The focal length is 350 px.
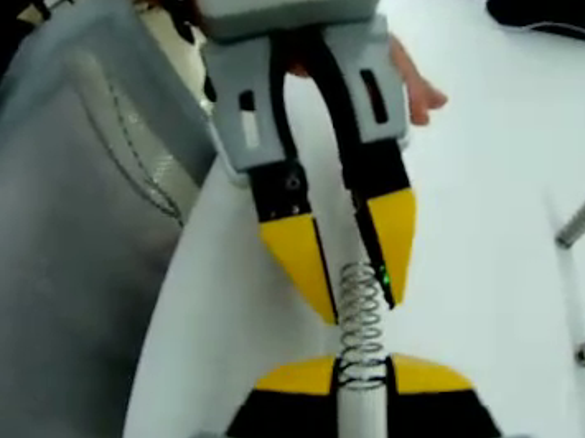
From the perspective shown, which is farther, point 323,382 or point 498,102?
point 498,102

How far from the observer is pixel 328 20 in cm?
13.2

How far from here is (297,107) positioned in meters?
0.30

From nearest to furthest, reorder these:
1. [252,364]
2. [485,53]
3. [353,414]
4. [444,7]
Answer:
1. [353,414]
2. [252,364]
3. [485,53]
4. [444,7]

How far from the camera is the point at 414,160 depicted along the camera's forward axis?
0.26 meters

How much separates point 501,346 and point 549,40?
0.52 metres

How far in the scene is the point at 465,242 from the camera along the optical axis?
8.25 inches

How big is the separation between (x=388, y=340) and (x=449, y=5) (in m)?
0.54

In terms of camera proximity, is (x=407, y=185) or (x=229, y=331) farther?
(x=229, y=331)

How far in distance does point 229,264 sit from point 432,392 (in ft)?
0.53

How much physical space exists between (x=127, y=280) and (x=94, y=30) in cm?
18.3

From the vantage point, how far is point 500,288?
18.7 centimetres

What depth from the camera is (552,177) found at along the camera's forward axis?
23.3cm

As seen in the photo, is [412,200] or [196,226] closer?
[412,200]

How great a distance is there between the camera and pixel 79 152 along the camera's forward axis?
21.3 cm

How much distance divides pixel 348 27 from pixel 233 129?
68mm

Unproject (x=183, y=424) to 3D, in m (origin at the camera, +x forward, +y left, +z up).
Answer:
(0.163, 0.066, -0.113)

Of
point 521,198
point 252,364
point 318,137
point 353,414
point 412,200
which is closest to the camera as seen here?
point 412,200

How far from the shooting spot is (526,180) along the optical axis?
0.765ft

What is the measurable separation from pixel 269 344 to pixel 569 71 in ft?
1.64

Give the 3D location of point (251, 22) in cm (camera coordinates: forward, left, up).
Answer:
(12.4, 2.0, 7.8)

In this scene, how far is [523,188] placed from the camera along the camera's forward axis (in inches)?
9.02

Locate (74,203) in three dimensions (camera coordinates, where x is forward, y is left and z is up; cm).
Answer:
(20.3, 15.0, 0.7)
